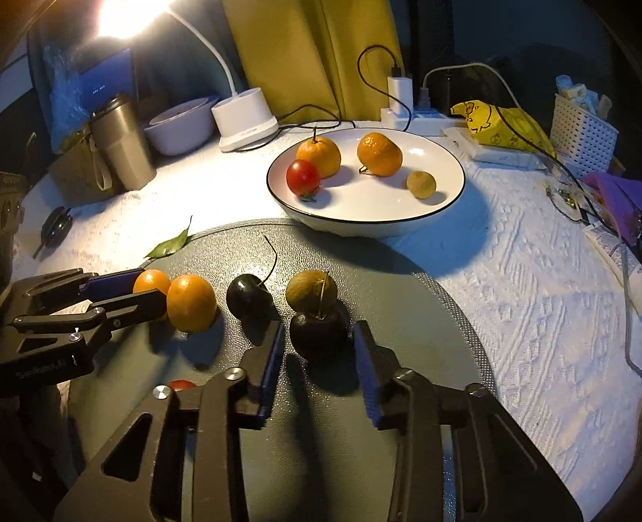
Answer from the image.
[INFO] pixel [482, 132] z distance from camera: 22cm
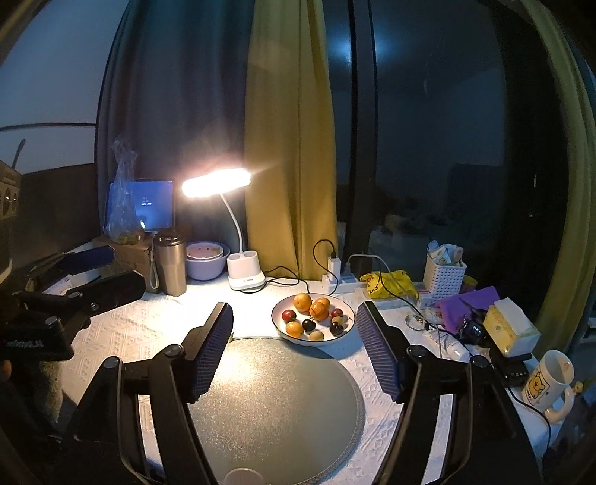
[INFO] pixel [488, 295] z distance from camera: 43cm
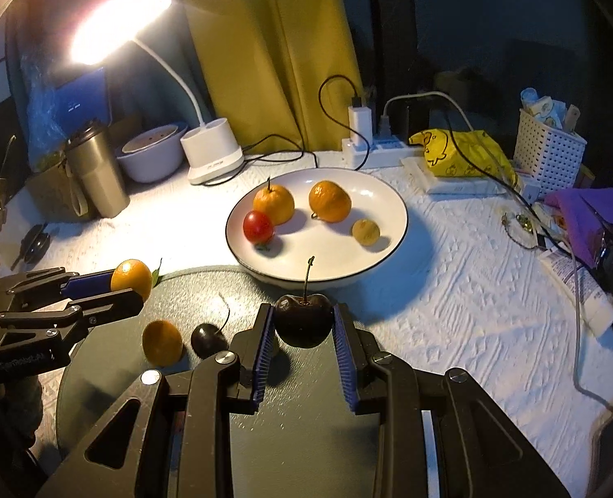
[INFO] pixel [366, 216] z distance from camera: 26cm
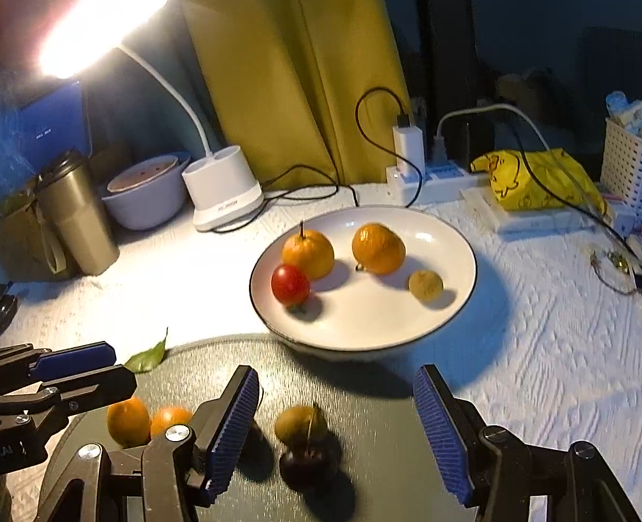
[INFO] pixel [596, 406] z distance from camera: 13cm
